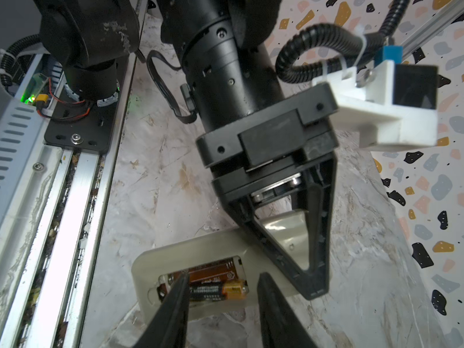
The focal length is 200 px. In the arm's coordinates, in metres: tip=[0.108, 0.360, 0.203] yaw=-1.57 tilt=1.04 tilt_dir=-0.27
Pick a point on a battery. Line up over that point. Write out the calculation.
Battery: at (216, 291)
Spot straight below the gripper: (196, 285)
Gap right in the image ≈ 0.012 m
Gap up in the image ≈ -0.003 m
Image right, in the arm's axes = (cos(yaw), sin(yaw)) = (cos(-1.57), sin(-1.57)) = (0.001, -1.000)
Image up, in the arm's axes = (-sin(yaw), cos(yaw)) = (1.000, 0.001)
Move = gap right * image right + gap up * image up = 0.012 * (0.001, -1.000) + (-0.003) * (1.000, 0.001) = (-0.003, -0.012) m
New position = tip + move = (0.108, 0.360) + (-0.003, -0.012) = (0.105, 0.348) m
Distance to move = sqrt((-0.003)^2 + (-0.012)^2) = 0.012 m
Lined up before moving (within 0.02 m)? 0.012 < 0.02, so yes
